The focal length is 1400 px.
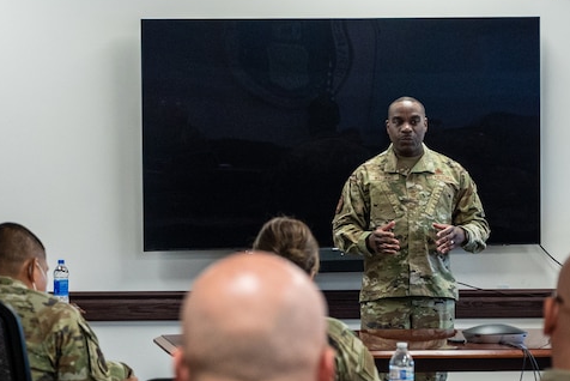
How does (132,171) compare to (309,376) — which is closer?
(309,376)

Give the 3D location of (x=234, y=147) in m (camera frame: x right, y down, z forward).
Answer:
(-0.25, -0.21, 6.93)

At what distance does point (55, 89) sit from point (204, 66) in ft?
2.40

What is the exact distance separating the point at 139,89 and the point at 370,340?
222 cm

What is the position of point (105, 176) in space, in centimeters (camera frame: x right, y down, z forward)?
(-88, -7, 688)

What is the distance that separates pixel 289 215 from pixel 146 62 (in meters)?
1.03

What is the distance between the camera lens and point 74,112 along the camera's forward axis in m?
6.84

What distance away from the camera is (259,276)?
5.20 feet

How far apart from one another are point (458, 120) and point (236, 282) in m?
5.62

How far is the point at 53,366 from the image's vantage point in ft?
12.1

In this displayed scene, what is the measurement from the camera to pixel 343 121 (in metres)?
6.98

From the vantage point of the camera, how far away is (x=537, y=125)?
23.4ft

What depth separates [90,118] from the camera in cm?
686

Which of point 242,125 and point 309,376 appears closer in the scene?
point 309,376

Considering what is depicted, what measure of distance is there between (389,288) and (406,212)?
356 millimetres

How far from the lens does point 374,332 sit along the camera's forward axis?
5.52 metres

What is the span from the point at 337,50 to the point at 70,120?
1.36m

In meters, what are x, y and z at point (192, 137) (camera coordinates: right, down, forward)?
(-0.46, -0.26, 6.88)

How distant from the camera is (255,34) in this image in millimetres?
6924

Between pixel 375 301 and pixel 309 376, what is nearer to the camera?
pixel 309 376

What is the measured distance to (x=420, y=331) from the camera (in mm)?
5586
